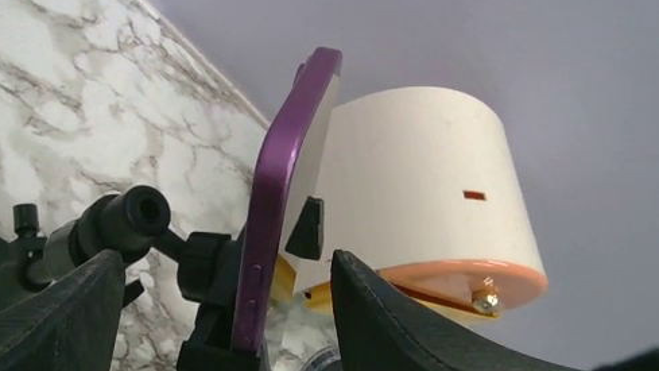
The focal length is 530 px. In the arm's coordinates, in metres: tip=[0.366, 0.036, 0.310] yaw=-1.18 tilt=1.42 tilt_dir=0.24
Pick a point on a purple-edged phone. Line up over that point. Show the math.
Purple-edged phone: at (280, 203)
Spot straight below the gripper: (227, 262)
Gap right in the picture: about -0.020 m, after correcting for the viewing angle (in raw pixels, the point is right of the landing spot)
Gap up in the picture: about -0.003 m
Picture right, in the arm's axes = (cos(yaw), sin(yaw)) = (cos(-1.18), sin(-1.18)) = (0.381, -0.925)
Picture up, in the arm's axes = (-sin(yaw), cos(yaw)) = (0.925, 0.381)
Move = gap right * picture right + gap up * picture up = -0.020 * (0.381, -0.925) + (-0.003) * (0.925, 0.381) = (-0.010, 0.017) m
Target = tip + move = (0.366, 0.036) + (-0.010, 0.017) = (0.356, 0.053) m
Distance to move = sqrt((-0.010)^2 + 0.017^2) = 0.01972 m
Lined up already (within 0.02 m)? 0.01972 < 0.02, so yes
